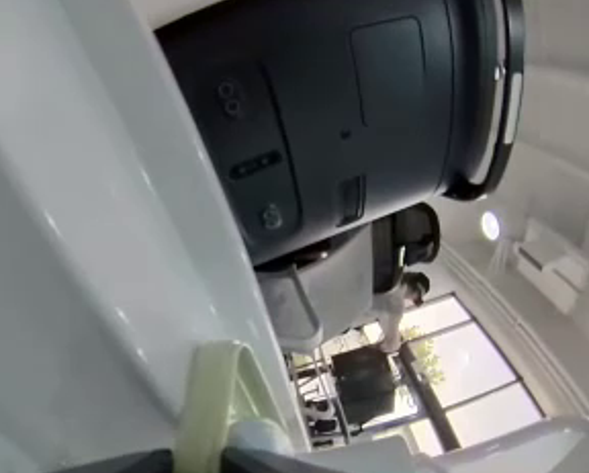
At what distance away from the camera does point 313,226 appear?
648 mm

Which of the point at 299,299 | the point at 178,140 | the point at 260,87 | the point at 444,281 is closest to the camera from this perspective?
the point at 178,140

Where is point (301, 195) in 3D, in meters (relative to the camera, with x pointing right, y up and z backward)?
(0.014, 0.074, -0.582)

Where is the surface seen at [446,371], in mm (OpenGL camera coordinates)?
(2906, -2277, -5418)

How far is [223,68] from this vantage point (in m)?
0.41

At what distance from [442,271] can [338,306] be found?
6.66 meters

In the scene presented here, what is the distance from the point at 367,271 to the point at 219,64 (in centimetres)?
98.5

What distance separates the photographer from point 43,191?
6.1 centimetres

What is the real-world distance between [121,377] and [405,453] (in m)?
0.23

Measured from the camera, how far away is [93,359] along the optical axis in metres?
0.07

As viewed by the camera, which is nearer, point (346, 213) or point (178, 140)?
point (178, 140)

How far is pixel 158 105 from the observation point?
12.8cm

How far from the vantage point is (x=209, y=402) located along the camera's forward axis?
9.5cm

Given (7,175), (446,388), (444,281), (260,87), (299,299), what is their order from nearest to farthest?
1. (7,175)
2. (260,87)
3. (299,299)
4. (446,388)
5. (444,281)

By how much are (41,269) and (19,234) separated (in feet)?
0.04

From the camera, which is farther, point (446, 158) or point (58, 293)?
point (446, 158)

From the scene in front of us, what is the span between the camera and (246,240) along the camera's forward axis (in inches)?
23.91

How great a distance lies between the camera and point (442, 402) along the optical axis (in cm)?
501.9

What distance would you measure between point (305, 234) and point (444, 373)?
236.49 inches

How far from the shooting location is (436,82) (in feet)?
1.72

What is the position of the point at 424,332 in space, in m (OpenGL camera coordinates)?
(2.652, -1.782, -6.143)

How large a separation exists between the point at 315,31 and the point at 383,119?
17.9 cm

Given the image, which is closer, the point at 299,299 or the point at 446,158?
the point at 446,158
